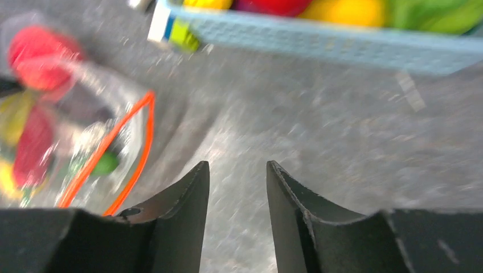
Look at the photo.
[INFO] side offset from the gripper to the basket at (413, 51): right by 14 centimetres
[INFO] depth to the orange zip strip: 21 centimetres
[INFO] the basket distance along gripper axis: 9 centimetres
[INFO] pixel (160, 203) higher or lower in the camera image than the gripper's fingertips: lower
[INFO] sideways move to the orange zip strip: left by 14 centimetres
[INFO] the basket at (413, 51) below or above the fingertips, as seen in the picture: above
